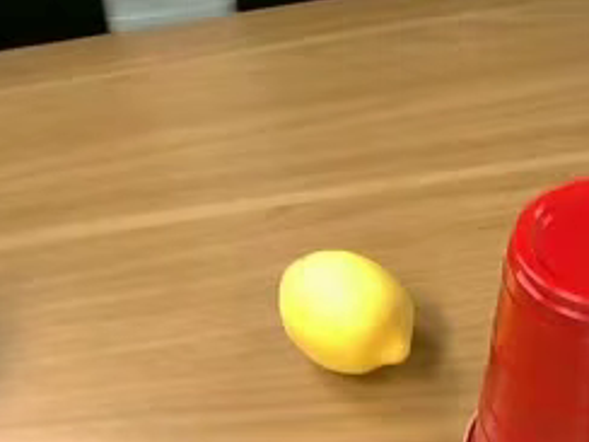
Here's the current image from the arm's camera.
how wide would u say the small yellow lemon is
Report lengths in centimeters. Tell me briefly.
About 5.9 centimeters.
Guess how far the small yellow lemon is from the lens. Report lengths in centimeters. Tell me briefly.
The small yellow lemon sits about 38.7 centimeters away.
